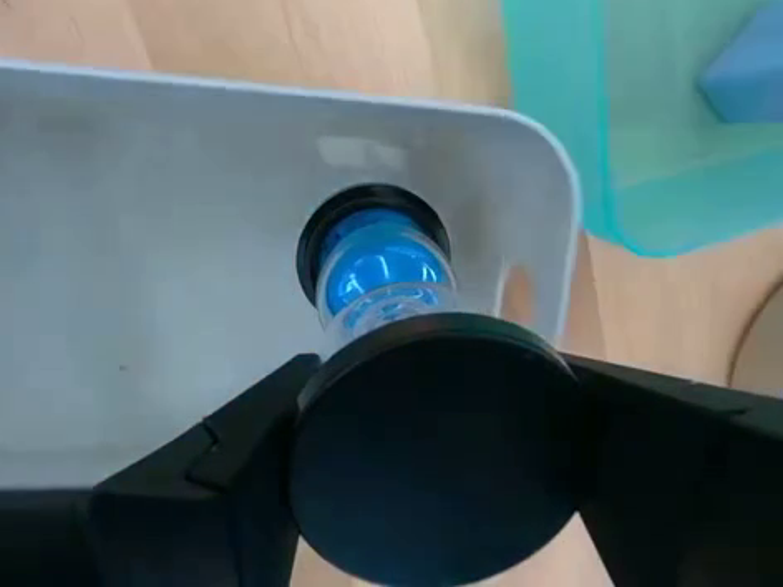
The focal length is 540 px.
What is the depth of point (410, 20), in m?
0.188
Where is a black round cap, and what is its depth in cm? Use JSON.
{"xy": [430, 463], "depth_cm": 7.7}
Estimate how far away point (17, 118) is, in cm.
17.1
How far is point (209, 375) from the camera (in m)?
0.207
